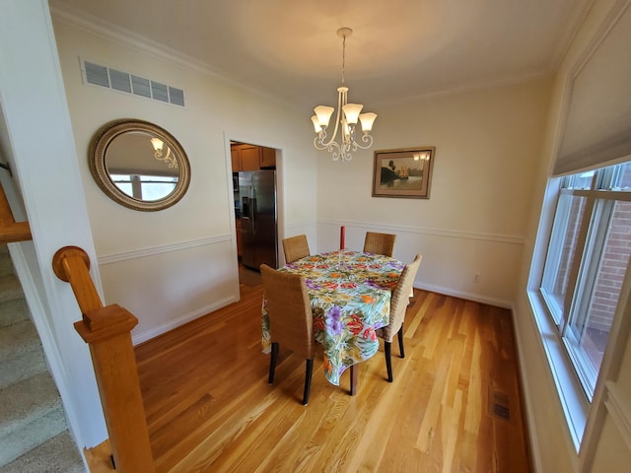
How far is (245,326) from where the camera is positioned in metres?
2.62

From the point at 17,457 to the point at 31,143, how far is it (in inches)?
44.3

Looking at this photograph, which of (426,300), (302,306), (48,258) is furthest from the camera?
(426,300)

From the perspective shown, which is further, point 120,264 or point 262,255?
point 262,255

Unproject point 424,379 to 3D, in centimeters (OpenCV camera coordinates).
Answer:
(84, 110, 192)

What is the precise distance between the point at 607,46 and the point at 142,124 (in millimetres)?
3053

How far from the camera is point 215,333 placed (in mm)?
2484

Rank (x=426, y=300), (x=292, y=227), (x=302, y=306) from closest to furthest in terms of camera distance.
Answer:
(x=302, y=306) < (x=426, y=300) < (x=292, y=227)

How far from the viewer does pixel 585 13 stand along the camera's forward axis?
158 cm

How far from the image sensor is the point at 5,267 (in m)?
1.34

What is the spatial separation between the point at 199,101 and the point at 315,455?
301cm

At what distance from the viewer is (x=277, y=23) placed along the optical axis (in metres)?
1.80

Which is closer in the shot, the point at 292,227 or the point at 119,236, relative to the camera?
the point at 119,236

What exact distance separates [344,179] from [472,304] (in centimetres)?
245

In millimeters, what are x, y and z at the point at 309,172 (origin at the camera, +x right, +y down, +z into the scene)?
(-104, -1031, 4043)

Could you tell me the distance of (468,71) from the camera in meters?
2.50

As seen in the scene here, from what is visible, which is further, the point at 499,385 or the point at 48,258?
the point at 499,385

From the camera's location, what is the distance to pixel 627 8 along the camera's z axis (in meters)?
1.10

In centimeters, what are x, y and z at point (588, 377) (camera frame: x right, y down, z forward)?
(120, 62, 110)

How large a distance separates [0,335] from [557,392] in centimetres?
248

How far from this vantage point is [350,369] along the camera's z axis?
6.05 ft

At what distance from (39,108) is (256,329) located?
2.22m

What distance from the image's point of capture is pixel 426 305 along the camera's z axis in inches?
121
